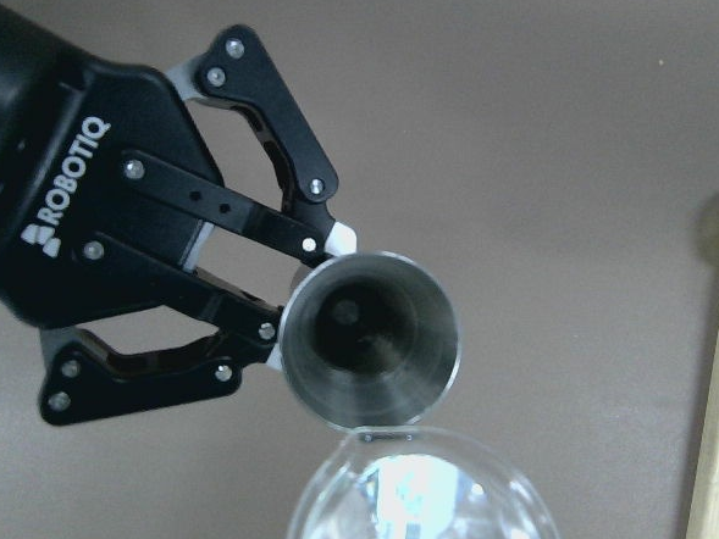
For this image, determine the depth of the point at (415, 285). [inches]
6.7
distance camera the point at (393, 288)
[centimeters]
18.7
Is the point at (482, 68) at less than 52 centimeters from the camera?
yes
